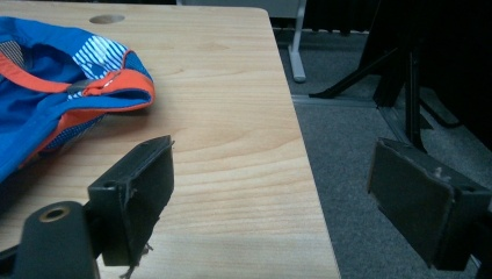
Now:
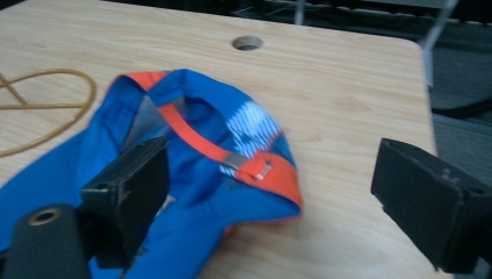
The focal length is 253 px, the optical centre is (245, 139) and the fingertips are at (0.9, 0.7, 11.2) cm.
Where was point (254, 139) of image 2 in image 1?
[104, 66]
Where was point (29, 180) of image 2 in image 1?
out of view
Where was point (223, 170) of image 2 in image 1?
[70, 97]
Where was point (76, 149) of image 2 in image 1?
out of view
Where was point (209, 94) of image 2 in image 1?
[49, 38]
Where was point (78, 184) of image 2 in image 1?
out of view
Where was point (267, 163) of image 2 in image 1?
[117, 75]
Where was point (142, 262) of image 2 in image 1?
out of view
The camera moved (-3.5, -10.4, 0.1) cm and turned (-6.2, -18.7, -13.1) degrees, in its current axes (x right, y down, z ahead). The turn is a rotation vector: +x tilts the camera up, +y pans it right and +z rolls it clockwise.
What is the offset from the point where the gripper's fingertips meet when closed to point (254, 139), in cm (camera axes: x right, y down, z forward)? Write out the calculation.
Match in image 1: (104, 66)
Lens distortion: small
Without the rotation = (104, 66) rotated by (6.2, 18.7, 13.1) degrees = (215, 25)
Disparity in y = 25 - 139 = -114 px
Pixels from centre = 25 - 139 = -114 px
Depth = (focal length · move down - pixels from centre · move ahead) / disparity = (253 · (-10.4) - (-114) · 0.1) / (-114) = (-2631.2 - (-11.4)) / (-114) = -2619.8 / (-114) = 23.0 cm
Right of the camera = (x - centre x) · depth / focal length = (254 - 245) · 23.0 / 253 = 0.8 cm
Down from the camera = (y - centre y) · depth / focal length = (139 - 139) · 23.0 / 253 = 0.0 cm
Offset = (right, down, depth) - fingertips = (0.8, 0.0, 23.0) - (0.9, 0.7, 11.2) = (-0.1, -0.7, 11.8) cm
Between the fingers? no
